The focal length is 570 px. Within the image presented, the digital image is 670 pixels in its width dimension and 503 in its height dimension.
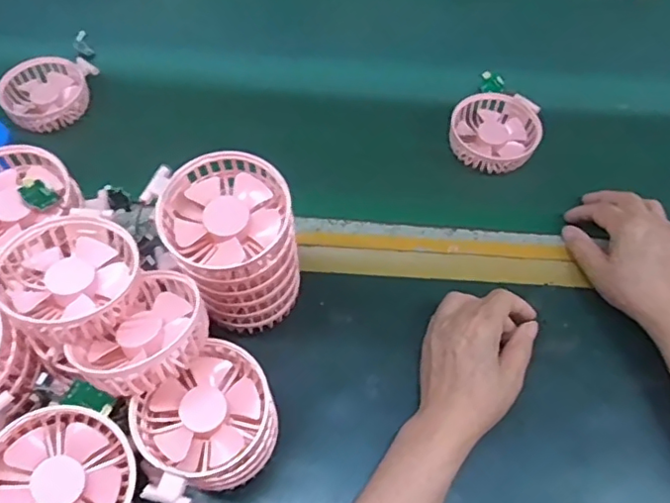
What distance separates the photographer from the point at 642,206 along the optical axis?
0.532 m

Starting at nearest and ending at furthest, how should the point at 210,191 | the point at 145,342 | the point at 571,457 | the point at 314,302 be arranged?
1. the point at 145,342
2. the point at 210,191
3. the point at 571,457
4. the point at 314,302

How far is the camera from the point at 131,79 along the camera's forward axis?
0.676 meters

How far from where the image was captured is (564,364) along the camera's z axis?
0.493 m

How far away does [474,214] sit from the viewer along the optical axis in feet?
2.051

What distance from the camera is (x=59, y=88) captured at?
63.4 cm

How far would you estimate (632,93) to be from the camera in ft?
2.245

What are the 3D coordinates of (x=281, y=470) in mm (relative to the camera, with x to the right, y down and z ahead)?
(-44, 178, 454)

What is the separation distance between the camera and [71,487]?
353 millimetres

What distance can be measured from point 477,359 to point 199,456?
21.3cm

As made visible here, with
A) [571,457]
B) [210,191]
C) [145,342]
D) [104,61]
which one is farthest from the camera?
[104,61]

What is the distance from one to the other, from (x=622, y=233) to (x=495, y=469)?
228 millimetres

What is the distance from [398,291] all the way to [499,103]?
0.249 meters

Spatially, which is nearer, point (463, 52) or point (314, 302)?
point (314, 302)

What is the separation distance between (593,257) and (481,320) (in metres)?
0.151

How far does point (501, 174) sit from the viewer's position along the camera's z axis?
0.609 m

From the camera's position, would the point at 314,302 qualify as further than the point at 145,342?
Yes

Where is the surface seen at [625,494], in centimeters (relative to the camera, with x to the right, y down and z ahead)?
(22.5, 19.0, 44.7)

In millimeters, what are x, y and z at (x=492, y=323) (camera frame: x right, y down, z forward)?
(119, 56, 439)

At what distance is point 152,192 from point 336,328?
0.674 ft

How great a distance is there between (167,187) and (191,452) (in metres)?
0.182

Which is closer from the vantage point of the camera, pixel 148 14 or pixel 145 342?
pixel 145 342

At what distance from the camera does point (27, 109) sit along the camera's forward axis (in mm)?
622
